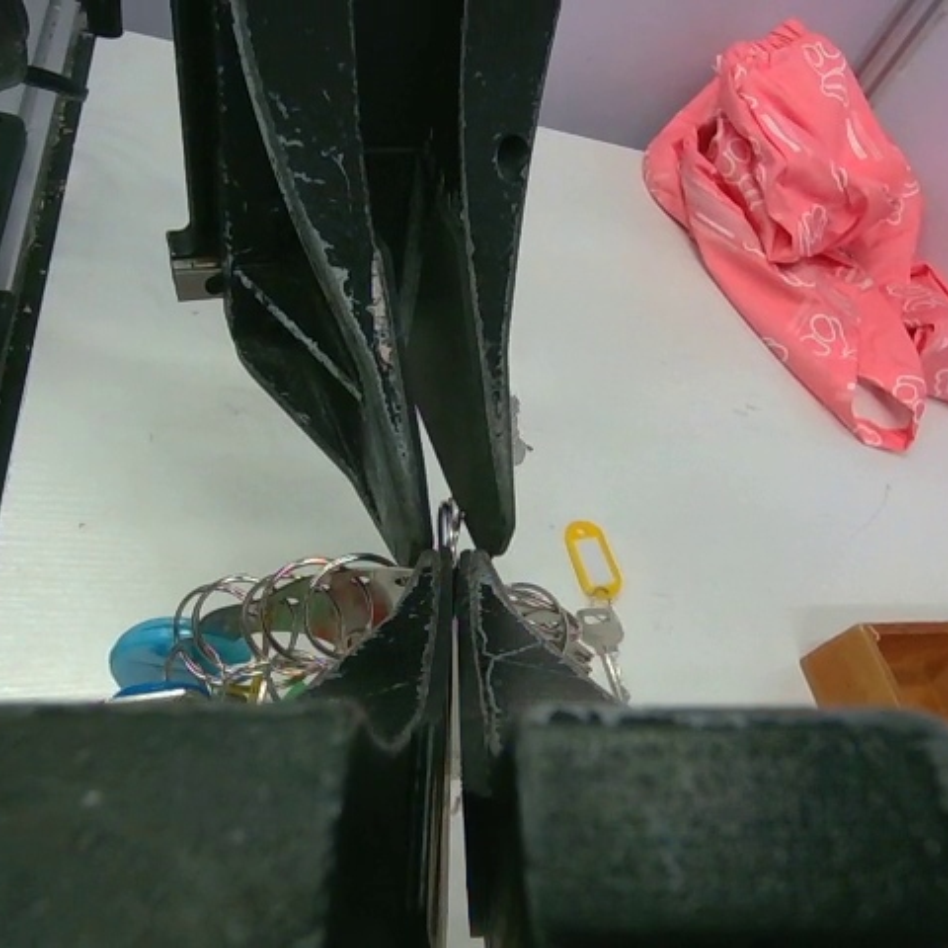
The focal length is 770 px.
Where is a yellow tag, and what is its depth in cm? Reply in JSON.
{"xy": [597, 571], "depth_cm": 41.4}
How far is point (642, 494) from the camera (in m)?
0.463
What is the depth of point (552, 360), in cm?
50.9
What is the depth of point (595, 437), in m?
0.480
